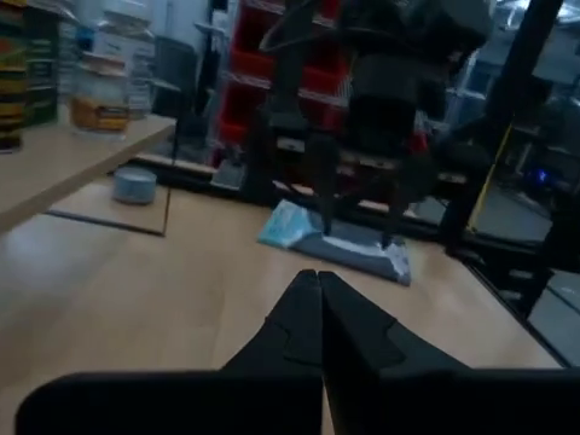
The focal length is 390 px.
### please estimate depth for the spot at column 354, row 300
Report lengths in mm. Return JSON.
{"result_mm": 85}

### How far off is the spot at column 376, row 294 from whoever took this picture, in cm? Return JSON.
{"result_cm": 47.7}

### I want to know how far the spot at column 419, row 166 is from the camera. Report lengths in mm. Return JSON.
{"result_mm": 320}

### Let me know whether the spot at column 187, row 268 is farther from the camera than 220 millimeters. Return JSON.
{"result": true}

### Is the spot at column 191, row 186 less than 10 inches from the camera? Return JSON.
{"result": false}

